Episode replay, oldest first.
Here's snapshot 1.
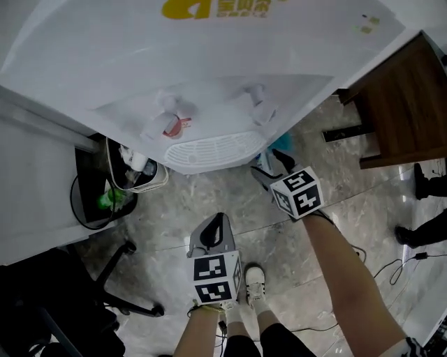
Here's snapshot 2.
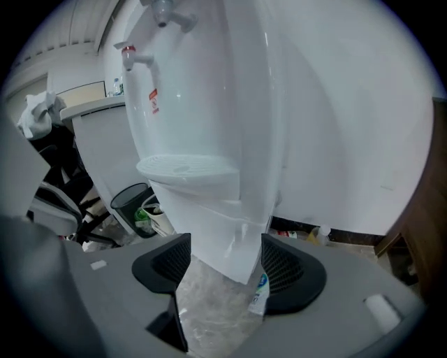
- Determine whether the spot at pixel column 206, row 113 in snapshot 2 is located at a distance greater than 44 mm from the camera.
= yes
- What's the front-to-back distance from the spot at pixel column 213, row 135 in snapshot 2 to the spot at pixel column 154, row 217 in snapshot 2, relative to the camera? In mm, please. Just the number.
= 254
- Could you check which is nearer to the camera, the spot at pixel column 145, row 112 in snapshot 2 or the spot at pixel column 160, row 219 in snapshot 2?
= spot at pixel column 145, row 112 in snapshot 2
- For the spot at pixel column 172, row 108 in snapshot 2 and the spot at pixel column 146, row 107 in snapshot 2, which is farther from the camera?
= spot at pixel column 146, row 107 in snapshot 2
